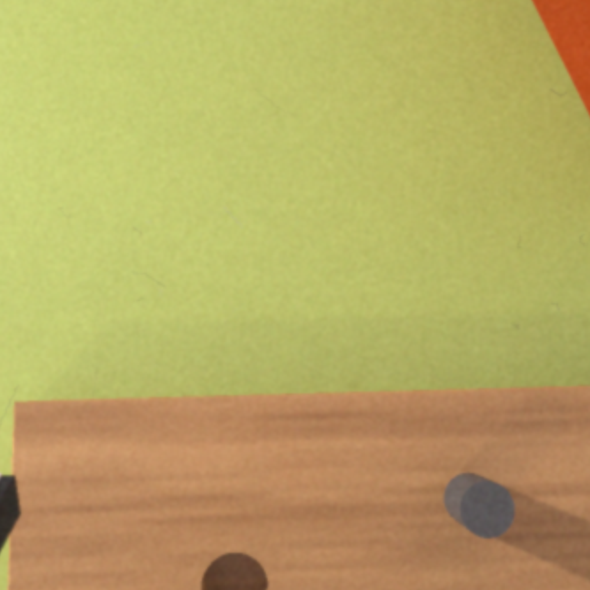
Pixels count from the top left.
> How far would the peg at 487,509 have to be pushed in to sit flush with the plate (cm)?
1.5
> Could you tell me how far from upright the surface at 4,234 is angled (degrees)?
90
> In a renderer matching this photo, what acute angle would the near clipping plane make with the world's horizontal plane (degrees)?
7
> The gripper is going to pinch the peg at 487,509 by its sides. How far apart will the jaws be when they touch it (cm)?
1.1
